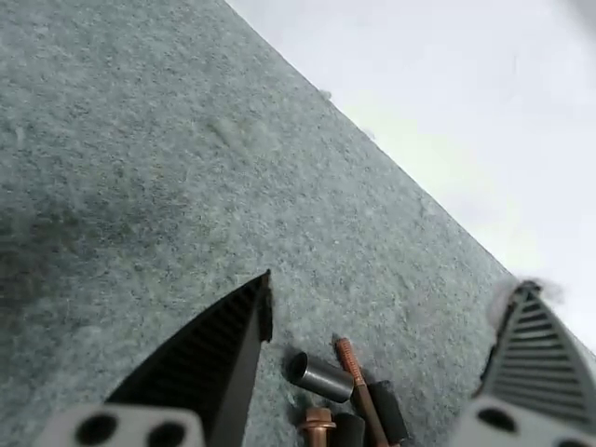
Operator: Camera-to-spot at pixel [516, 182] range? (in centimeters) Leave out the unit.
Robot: 44.2
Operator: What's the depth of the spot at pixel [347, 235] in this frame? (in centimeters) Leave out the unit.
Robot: 33.7
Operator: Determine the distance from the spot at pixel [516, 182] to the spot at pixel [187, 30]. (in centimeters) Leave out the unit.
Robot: 35.3
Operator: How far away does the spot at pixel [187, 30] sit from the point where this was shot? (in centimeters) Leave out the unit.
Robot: 34.7
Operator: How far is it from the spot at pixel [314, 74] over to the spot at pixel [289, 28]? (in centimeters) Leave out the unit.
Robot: 4.9
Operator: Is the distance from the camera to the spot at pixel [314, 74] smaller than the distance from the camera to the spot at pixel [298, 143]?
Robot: no
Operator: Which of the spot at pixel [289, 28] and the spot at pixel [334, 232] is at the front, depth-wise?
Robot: spot at pixel [334, 232]
